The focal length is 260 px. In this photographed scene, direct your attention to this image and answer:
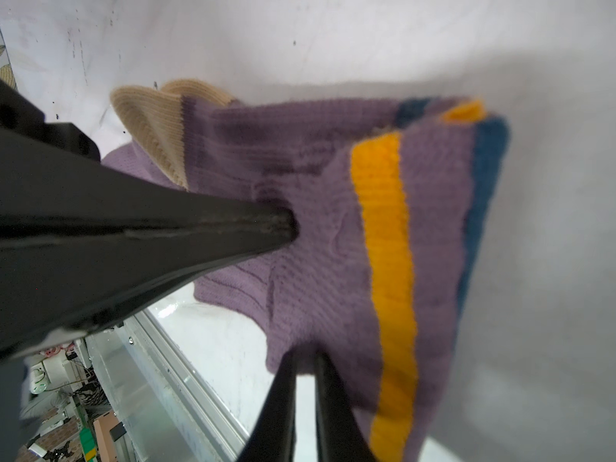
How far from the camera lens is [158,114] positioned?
10.4cm

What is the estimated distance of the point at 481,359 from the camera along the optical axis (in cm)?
7.1

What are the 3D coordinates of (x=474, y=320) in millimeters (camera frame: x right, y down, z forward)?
(44, 22, 69)

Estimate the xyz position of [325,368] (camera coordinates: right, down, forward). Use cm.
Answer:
(0.6, 4.0, 8.4)

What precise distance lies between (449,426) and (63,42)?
0.35 metres

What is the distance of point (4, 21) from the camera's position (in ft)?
1.15

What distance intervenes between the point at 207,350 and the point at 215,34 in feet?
0.59

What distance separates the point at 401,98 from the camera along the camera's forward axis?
6.2 cm

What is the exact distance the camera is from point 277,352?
0.349ft

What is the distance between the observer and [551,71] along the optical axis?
1.83 inches

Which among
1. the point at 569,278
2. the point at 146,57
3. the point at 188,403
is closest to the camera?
the point at 569,278

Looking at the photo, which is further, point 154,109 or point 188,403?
point 188,403

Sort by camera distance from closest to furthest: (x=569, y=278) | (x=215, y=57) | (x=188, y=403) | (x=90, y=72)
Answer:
(x=569, y=278), (x=215, y=57), (x=90, y=72), (x=188, y=403)

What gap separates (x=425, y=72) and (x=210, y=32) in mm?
86

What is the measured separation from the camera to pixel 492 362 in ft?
0.23

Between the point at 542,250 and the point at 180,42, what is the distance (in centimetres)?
14.6

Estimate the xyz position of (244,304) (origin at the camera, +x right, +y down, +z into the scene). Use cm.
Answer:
(-3.1, 3.3, 12.6)

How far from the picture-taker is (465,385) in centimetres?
7.6

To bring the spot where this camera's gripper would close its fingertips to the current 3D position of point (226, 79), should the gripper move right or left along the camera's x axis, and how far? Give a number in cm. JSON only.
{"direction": "left", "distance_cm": 3.0}

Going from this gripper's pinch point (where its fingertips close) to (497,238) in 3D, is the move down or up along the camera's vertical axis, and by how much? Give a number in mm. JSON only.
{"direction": "up", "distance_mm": 45}

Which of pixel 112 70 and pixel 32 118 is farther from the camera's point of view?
pixel 112 70

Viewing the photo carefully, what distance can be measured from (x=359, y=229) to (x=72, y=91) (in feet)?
1.00

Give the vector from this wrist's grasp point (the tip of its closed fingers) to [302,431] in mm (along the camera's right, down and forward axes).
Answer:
(0, 49, 39)

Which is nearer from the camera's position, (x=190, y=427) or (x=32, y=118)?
(x=32, y=118)

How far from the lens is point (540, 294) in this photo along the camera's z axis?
0.06m

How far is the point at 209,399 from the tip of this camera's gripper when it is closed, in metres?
0.16

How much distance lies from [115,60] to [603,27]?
218mm
